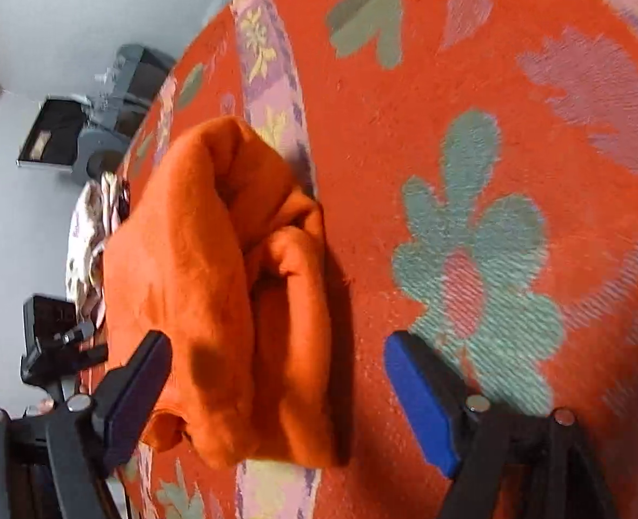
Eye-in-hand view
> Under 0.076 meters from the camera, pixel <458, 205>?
no
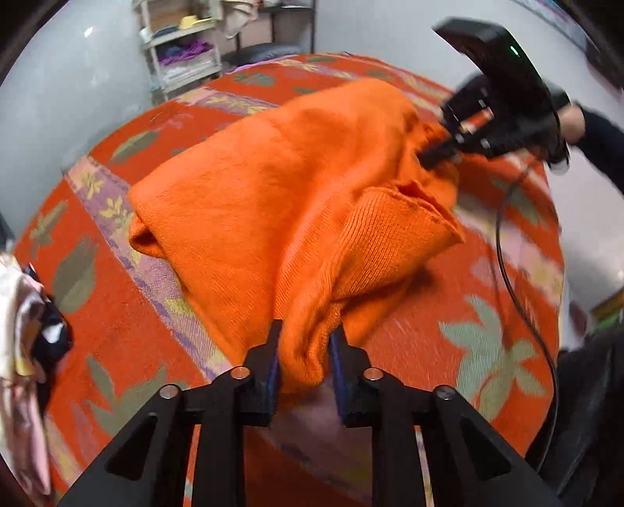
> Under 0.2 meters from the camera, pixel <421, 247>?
yes
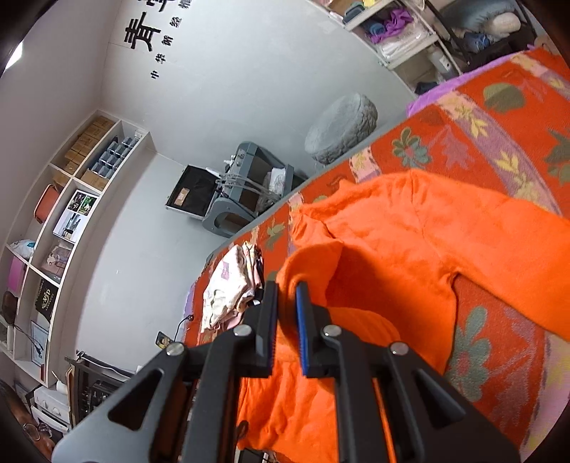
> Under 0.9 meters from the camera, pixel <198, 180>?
no
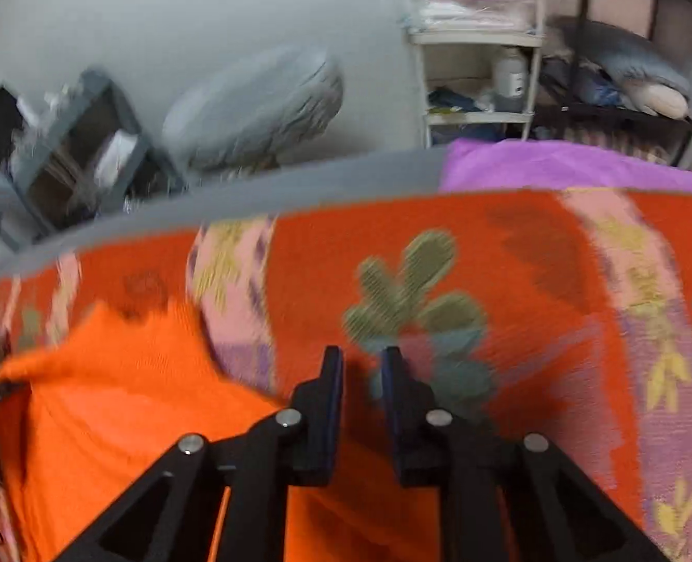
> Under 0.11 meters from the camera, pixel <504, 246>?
no
